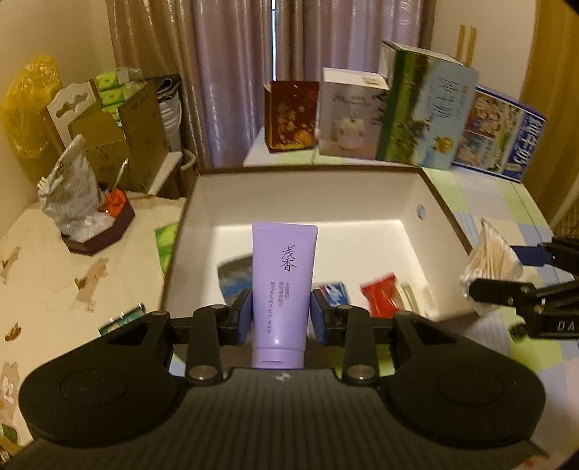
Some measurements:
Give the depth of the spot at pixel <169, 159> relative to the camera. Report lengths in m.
1.22

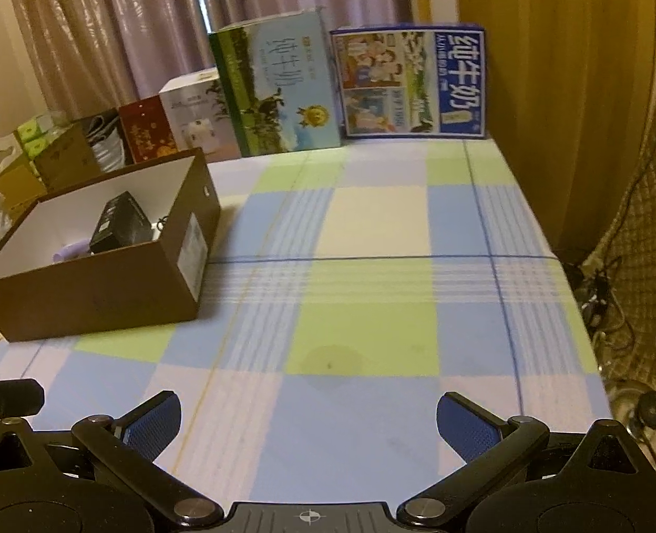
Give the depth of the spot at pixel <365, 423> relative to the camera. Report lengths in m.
0.31

